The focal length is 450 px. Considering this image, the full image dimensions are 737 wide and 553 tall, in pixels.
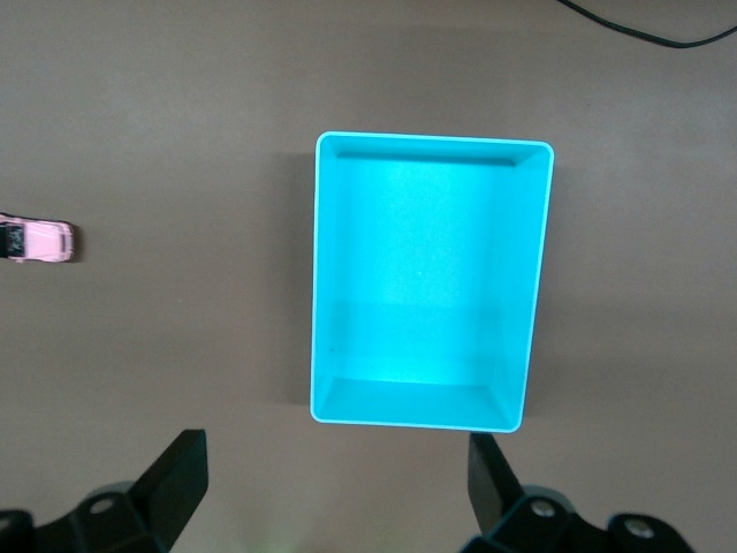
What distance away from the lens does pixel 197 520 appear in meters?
0.630

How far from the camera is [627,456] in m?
0.595

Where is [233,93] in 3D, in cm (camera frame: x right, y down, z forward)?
(-16.6, -22.1, 53.1)

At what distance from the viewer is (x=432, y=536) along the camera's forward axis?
621 mm

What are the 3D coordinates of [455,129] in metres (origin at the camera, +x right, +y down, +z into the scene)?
(0.100, -0.178, 0.531)

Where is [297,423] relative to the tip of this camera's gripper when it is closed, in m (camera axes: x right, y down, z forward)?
(-0.088, 0.136, 0.435)

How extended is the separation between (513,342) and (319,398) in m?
0.232

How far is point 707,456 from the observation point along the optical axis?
1.942 ft

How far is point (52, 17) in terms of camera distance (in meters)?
0.522

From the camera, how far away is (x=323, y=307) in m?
0.513

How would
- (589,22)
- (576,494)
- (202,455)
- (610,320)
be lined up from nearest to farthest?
(202,455)
(589,22)
(610,320)
(576,494)

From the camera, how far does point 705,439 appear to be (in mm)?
588

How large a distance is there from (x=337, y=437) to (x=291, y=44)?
49.8 cm

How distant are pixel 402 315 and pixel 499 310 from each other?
0.397 feet

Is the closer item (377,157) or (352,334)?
(377,157)

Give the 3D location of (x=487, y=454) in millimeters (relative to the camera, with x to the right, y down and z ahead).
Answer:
(34, 51, 130)

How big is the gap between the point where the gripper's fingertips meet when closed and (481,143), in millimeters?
356

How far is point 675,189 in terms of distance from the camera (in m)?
0.536

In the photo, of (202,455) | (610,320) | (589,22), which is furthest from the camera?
(610,320)

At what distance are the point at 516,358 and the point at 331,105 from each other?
0.367 metres

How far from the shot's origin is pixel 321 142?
0.447m

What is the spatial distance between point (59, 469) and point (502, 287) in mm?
660

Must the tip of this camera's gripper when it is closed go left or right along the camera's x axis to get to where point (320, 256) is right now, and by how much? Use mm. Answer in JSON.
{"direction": "left", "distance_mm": 44}

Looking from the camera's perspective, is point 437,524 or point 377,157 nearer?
point 377,157

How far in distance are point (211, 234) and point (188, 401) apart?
0.230m

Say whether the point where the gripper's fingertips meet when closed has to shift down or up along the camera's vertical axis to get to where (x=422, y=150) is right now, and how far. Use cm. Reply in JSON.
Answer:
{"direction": "up", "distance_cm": 20.4}

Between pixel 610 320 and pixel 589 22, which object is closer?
pixel 589 22
